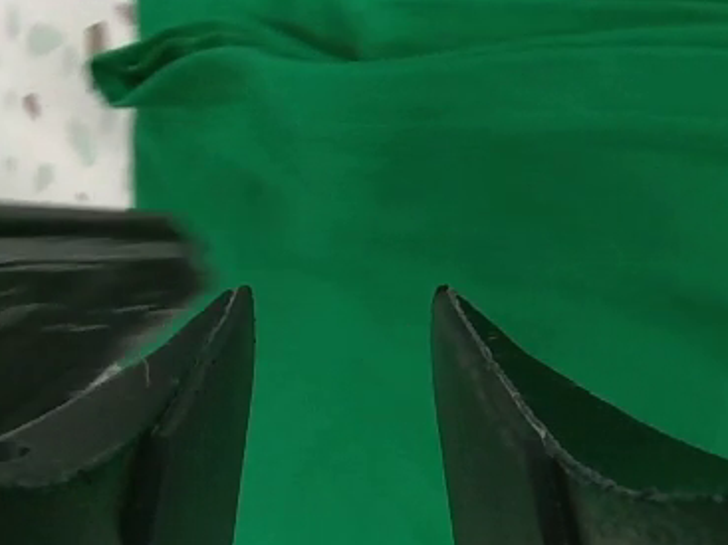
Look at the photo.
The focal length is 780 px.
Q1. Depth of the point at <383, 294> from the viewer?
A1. About 9.3in.

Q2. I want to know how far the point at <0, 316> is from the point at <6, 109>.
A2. Approximately 8.0in.

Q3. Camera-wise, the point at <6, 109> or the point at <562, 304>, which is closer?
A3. The point at <562, 304> is nearer the lens.

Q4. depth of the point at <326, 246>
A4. The depth is 9.5in.

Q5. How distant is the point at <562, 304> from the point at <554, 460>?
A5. I get 5.4in.

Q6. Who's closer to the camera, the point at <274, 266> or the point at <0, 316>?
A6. The point at <0, 316>, I think.

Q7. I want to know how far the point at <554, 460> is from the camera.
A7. That's 2.9in.

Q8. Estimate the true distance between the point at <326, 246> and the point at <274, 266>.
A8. Just about 0.9in.

